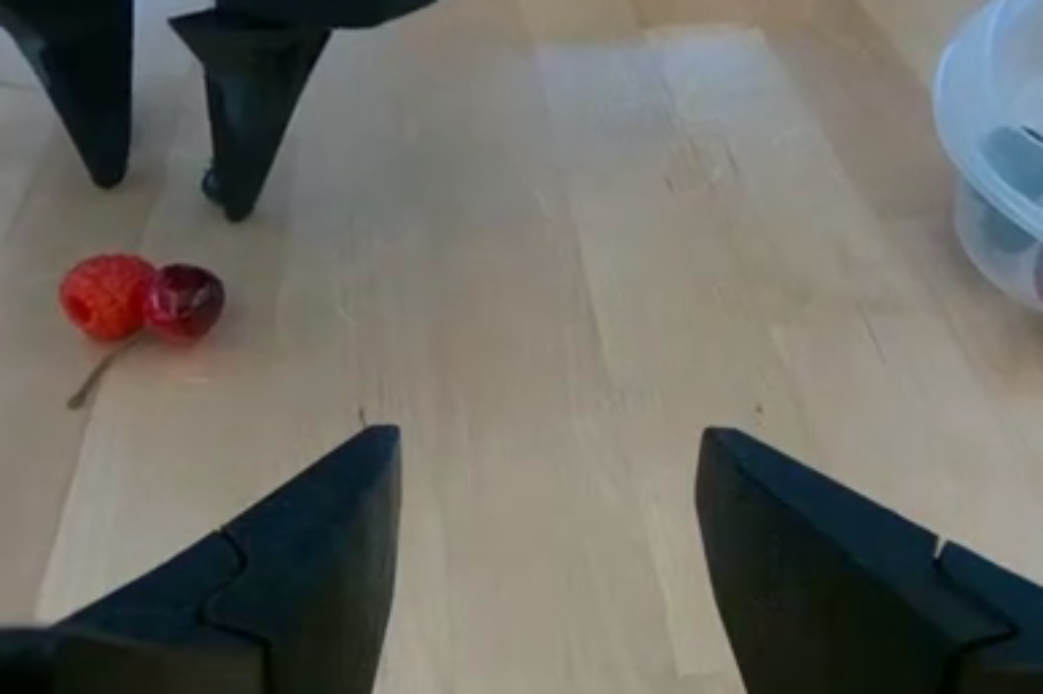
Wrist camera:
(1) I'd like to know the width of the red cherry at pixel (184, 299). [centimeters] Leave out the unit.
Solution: 2.0
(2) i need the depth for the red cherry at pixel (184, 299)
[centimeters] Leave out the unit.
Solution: 23.9
